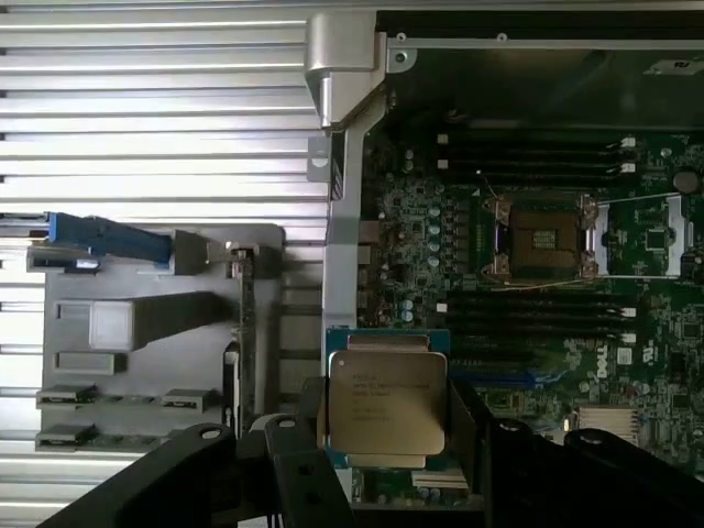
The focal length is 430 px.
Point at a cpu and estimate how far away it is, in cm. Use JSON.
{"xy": [388, 403], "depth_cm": 13.9}
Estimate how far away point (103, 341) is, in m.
0.249
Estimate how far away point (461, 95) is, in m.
0.293
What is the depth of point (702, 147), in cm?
35.8
